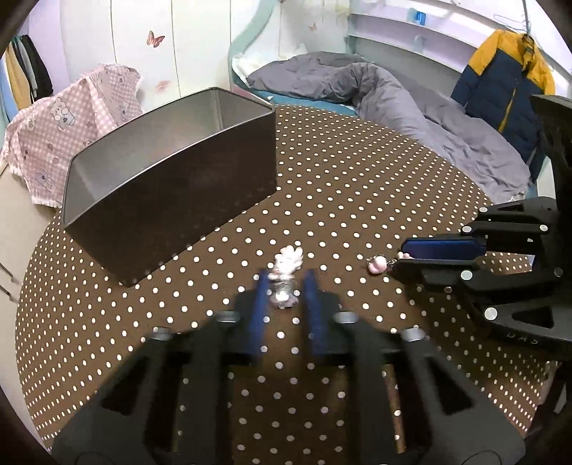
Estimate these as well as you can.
(1) Tell me how far it is between the surface at (279, 246) and the surface at (316, 163). In cm, please.
Solution: 9.8 cm
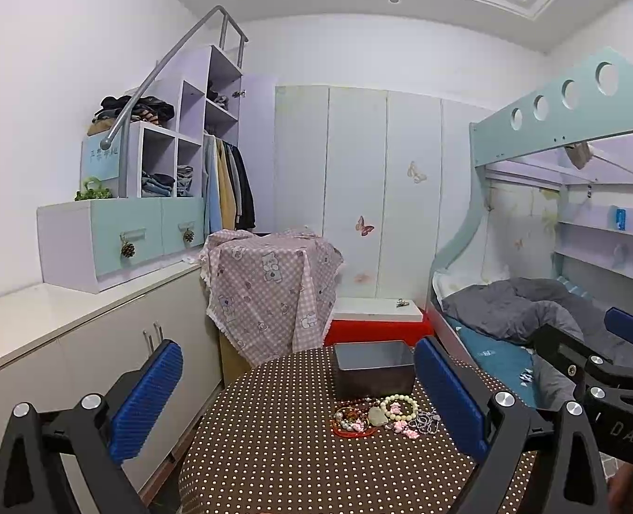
(2) Tell me how far it is between the surface at (324, 343) and the surface at (379, 299). In cm, please.
Solution: 53.2 cm
